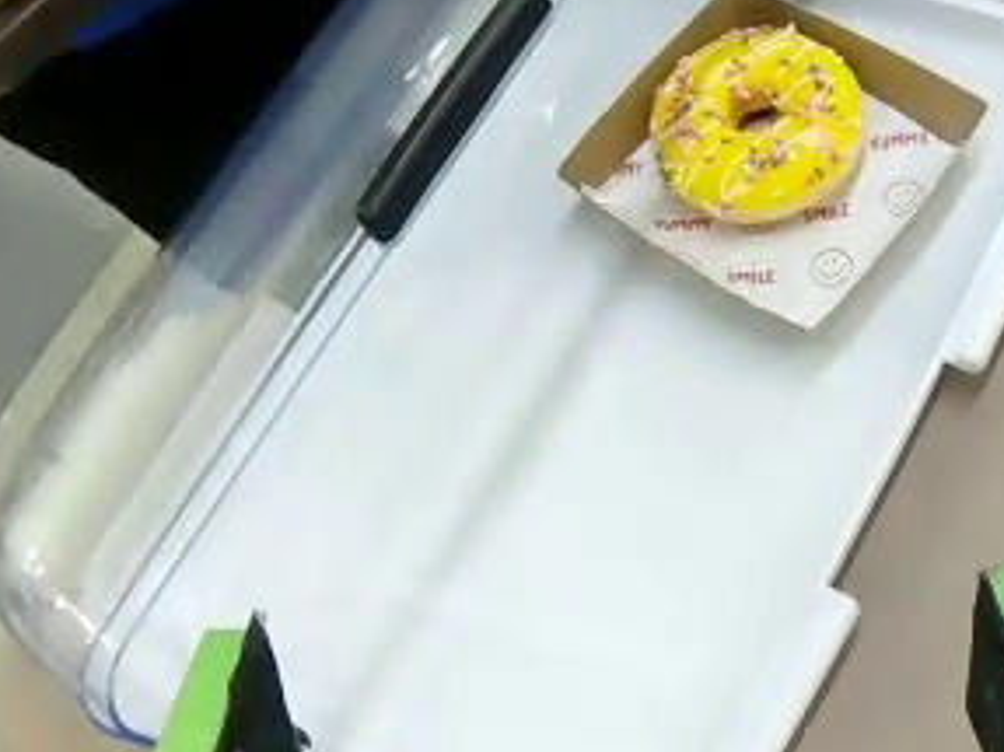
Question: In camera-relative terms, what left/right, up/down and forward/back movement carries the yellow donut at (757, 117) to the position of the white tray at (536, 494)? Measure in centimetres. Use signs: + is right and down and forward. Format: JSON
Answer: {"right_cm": -9.6, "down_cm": 15.9, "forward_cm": -4.5}

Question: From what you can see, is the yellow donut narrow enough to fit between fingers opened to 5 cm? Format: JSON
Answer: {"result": false}

